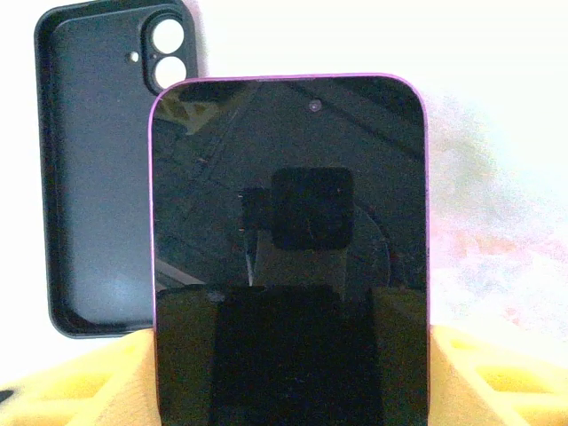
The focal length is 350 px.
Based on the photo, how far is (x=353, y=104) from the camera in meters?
0.09

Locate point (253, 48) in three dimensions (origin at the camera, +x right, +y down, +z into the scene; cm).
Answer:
(-1.5, -7.6, 15.9)

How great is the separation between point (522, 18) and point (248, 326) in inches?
6.89

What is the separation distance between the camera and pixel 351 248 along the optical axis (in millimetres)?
84

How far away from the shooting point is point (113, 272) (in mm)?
159

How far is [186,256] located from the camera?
0.09m

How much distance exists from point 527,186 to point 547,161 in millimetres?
14

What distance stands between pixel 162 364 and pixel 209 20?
15.1 cm

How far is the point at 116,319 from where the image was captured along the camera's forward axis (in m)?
0.16

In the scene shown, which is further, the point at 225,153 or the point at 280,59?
the point at 280,59

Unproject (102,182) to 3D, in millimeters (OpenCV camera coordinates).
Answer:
(-86, -15, 160)

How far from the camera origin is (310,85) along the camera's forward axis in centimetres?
8.6

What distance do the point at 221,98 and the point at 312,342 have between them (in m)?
0.06

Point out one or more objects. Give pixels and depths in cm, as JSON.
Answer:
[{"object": "black phone case", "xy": [92, 177], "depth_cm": 16.0}]

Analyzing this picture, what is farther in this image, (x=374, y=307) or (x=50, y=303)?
(x=50, y=303)

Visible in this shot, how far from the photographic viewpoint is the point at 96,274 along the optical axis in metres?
0.16

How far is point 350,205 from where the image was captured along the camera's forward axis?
0.277ft
